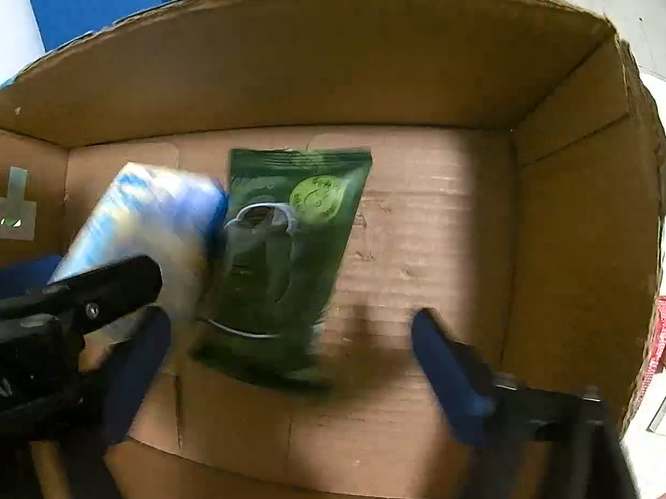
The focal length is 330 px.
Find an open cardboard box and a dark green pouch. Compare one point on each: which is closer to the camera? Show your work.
Open cardboard box: pixel (292, 58), depth ≈ 11.1 cm
Dark green pouch: pixel (286, 253), depth ≈ 14.7 cm
Comparison: 11.1 < 14.7
Closer: open cardboard box
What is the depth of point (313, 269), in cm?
14.9
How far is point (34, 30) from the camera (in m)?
0.46
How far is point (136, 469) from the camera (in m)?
0.17
